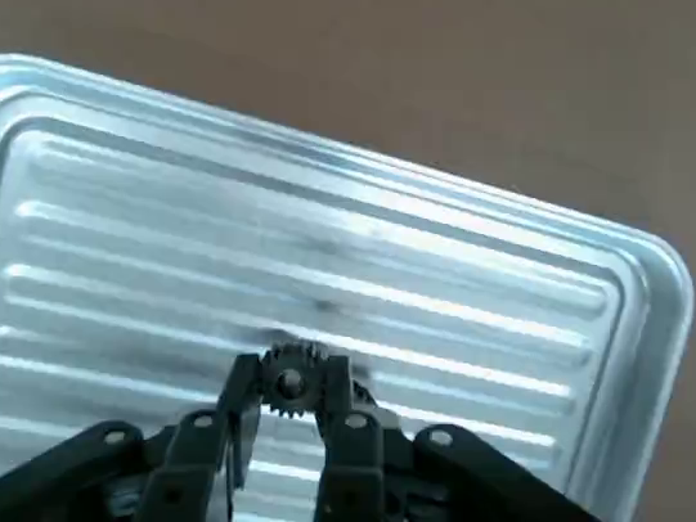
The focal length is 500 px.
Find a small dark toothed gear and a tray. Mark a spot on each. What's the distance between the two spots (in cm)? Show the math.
Small dark toothed gear: at (291, 367), depth ≈ 14.8 cm
Tray: at (115, 235), depth ≈ 15.6 cm
Gap across the image ≈ 6.8 cm
Depth gap = 15.6 − 14.8 = 0.8 cm
Total distance = √(gap across the image² + depth gap²) = √(6.8² + 0.8²) = 6.8 cm
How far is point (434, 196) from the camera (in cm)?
16.8
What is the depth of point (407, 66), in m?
0.167
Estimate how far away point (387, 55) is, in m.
0.166
